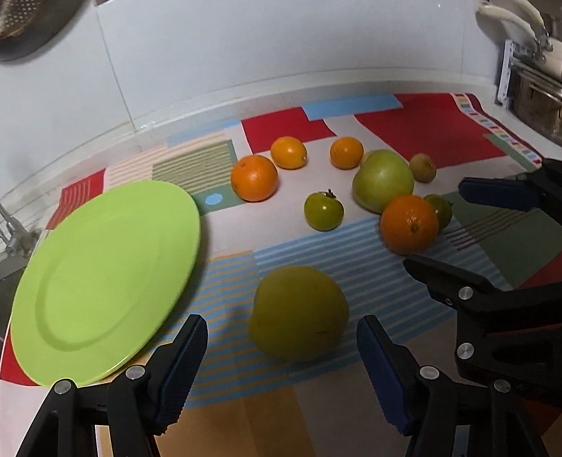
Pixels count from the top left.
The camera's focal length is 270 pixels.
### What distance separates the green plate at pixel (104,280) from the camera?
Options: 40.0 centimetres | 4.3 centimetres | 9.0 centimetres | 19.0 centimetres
19.0 centimetres

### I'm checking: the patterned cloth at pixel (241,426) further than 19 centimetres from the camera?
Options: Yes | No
No

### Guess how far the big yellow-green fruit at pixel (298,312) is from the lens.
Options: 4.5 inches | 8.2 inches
4.5 inches

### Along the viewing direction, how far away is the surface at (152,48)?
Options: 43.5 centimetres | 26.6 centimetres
26.6 centimetres

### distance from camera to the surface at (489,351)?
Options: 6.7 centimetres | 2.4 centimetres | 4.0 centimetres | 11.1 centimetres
6.7 centimetres

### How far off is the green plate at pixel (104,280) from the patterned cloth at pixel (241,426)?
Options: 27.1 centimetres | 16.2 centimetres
16.2 centimetres

